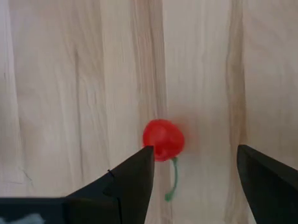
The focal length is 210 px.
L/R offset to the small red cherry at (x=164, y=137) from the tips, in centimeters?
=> It's 1.7 cm to the left.
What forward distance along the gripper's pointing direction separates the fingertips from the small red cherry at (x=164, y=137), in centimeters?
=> That'd be 1.4 cm.
